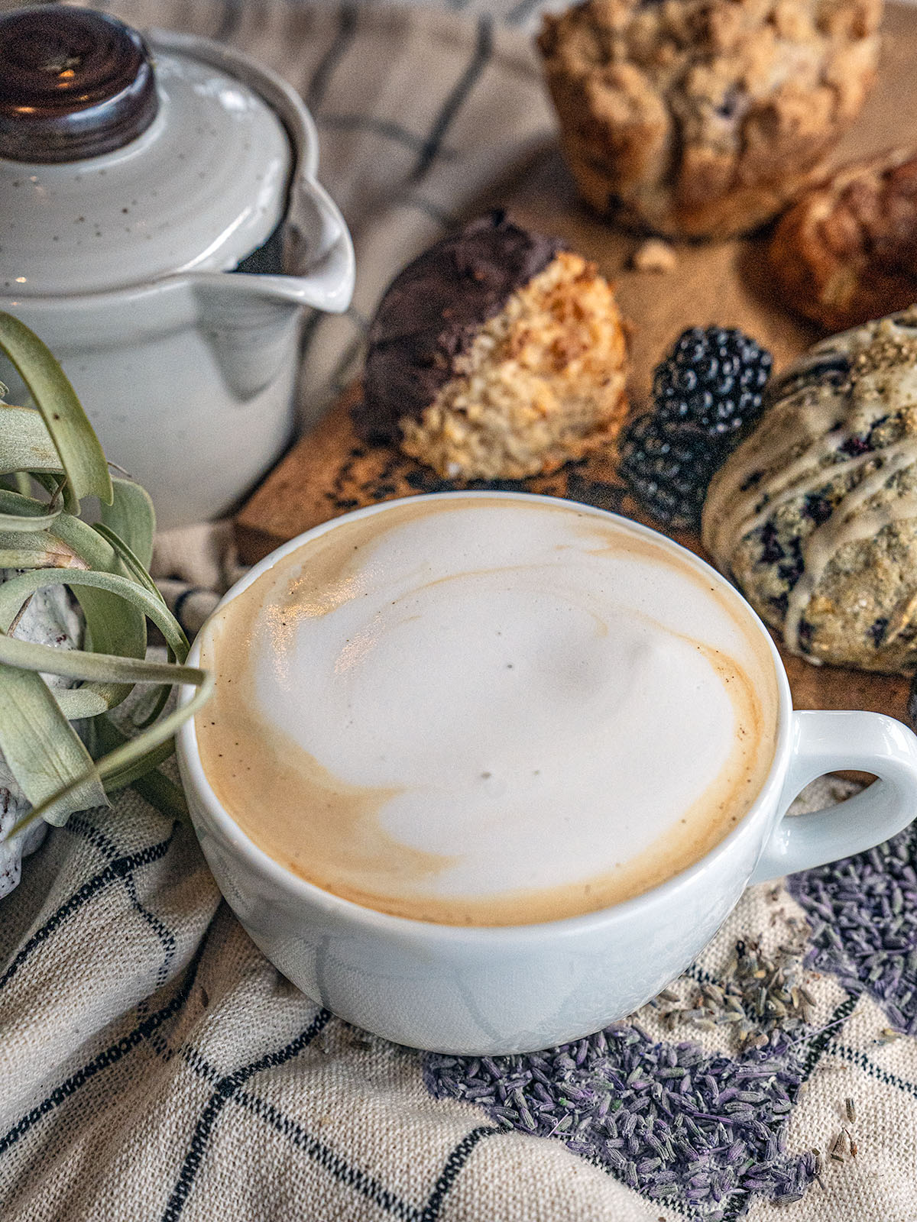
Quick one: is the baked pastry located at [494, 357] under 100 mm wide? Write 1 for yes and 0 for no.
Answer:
1
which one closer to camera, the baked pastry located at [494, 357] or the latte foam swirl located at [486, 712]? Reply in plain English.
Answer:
The latte foam swirl, it seems.
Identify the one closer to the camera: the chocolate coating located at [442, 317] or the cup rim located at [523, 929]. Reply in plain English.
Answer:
The nearer one is the cup rim.
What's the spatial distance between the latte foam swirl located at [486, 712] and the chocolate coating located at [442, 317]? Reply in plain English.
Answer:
Looks like 140 mm.
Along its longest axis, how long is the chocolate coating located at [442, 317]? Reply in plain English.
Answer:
I make the chocolate coating located at [442, 317] about 60 mm.
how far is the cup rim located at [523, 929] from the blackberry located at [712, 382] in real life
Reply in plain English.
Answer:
Somewhere around 156 mm.
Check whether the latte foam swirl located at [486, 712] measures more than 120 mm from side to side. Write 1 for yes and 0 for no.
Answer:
0
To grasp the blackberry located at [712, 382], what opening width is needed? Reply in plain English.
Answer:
I'd estimate 25 mm.
